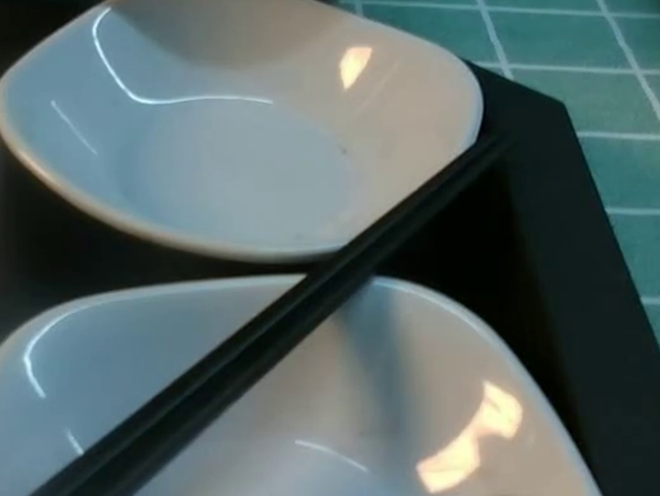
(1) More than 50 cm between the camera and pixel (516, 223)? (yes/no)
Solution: No
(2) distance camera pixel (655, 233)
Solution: Approximately 36.6 cm
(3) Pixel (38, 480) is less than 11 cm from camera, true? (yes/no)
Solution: No
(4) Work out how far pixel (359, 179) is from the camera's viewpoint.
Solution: Approximately 35.0 cm
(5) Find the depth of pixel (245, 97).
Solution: Approximately 37.3 cm
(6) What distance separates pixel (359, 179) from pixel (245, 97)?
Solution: Approximately 5.1 cm
